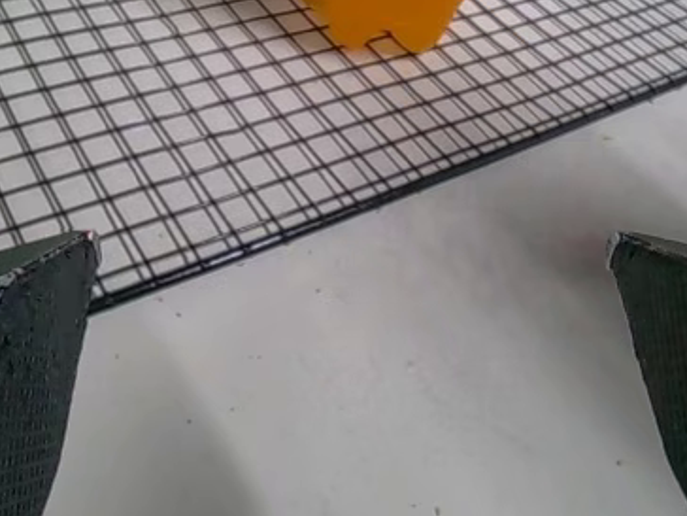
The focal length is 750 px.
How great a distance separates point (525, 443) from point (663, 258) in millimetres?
91

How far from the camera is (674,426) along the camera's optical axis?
0.092 meters

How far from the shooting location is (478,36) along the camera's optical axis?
27.7cm

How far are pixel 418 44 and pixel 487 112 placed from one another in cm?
3.4

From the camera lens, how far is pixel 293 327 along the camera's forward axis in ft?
0.589

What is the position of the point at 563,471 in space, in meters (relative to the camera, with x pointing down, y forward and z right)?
(0.047, 0.171, 0.048)

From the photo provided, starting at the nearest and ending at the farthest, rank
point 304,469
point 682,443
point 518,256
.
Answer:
point 682,443, point 304,469, point 518,256

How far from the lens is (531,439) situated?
174 mm

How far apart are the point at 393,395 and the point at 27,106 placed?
0.132 metres

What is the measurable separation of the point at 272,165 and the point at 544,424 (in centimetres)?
9.9

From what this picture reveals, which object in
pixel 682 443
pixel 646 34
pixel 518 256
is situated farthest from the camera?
pixel 646 34

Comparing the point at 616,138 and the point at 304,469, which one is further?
the point at 616,138

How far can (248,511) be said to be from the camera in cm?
15.1

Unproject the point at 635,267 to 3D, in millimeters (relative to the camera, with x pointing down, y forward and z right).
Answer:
(1, 100, 38)

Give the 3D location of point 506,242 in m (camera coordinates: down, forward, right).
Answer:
(-0.004, 0.213, 0.045)

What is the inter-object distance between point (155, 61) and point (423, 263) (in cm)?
10.8

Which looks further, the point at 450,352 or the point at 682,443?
the point at 450,352

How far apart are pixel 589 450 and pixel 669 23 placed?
8.26 inches

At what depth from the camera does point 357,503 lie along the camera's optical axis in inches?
6.16

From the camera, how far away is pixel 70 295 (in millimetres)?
90

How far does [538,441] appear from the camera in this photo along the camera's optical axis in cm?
17.4

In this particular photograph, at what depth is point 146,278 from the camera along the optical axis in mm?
178

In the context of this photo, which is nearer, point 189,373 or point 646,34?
point 189,373
